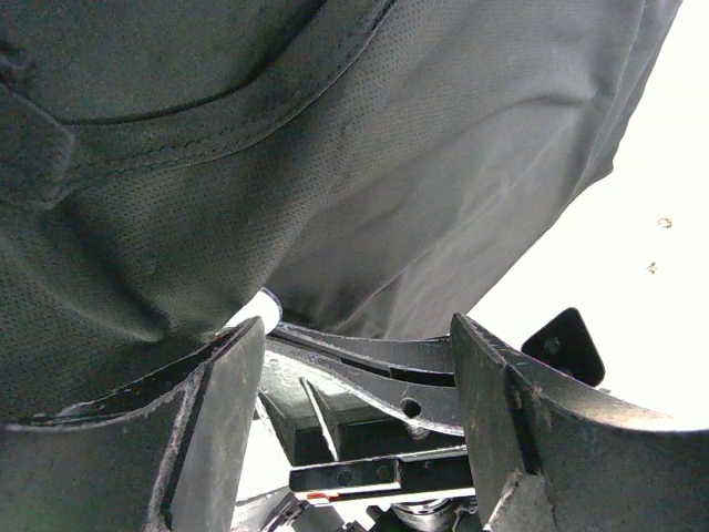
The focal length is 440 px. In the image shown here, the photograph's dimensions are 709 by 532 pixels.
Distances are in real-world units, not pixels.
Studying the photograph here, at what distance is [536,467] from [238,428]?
3.05 inches

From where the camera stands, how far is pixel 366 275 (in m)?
0.240

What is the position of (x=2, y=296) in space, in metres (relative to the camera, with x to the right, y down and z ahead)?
(-0.075, 0.006, 0.090)

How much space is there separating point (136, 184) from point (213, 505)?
0.255 ft

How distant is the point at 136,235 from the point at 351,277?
0.434 feet

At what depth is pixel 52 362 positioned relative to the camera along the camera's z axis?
0.116 m

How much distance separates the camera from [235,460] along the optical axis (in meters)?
0.115

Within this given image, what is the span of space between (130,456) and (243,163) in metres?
0.082

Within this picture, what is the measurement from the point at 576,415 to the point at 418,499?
14.5cm

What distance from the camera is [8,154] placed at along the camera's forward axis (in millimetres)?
78

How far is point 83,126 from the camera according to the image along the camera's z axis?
3.41 inches

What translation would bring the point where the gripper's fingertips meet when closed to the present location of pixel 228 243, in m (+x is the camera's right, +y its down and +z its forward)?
(-0.038, -0.026, -0.019)

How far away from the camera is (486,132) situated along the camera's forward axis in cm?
23.0

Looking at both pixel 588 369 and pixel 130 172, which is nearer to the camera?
pixel 130 172

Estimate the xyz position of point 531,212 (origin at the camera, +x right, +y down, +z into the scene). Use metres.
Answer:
(0.164, -0.054, 0.417)

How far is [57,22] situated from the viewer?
0.245 ft

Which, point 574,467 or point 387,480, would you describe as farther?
point 387,480

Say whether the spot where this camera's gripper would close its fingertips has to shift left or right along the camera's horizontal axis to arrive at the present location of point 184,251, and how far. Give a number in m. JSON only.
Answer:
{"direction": "left", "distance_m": 0.050}

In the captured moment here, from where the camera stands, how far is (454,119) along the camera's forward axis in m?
0.197

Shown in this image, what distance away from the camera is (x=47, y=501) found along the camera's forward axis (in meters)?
0.052

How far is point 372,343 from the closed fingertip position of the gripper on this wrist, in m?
0.046

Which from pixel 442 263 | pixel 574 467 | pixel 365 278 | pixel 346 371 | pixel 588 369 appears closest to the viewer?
pixel 574 467

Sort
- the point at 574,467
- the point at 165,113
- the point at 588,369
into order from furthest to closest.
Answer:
1. the point at 588,369
2. the point at 165,113
3. the point at 574,467

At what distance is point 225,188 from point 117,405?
0.219ft

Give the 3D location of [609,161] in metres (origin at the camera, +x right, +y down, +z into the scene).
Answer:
(0.276, -0.119, 0.476)

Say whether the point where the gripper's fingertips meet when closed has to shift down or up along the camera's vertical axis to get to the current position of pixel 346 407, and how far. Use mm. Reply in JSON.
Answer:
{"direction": "down", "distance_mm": 39}

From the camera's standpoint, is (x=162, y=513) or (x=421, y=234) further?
(x=421, y=234)
